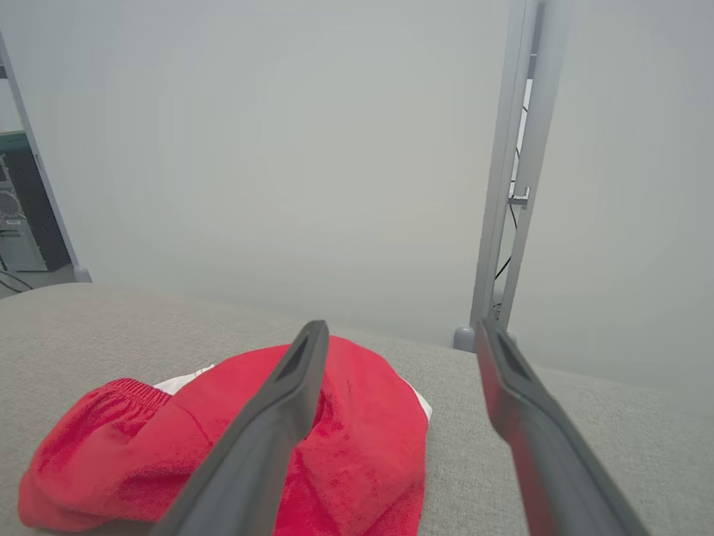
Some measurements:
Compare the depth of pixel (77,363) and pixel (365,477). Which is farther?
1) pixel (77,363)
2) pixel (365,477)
1) pixel (77,363)
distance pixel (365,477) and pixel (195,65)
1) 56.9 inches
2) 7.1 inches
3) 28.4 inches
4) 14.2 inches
3) 28.4 inches
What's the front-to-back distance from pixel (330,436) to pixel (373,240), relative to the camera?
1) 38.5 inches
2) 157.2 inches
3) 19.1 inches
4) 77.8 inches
3) 19.1 inches
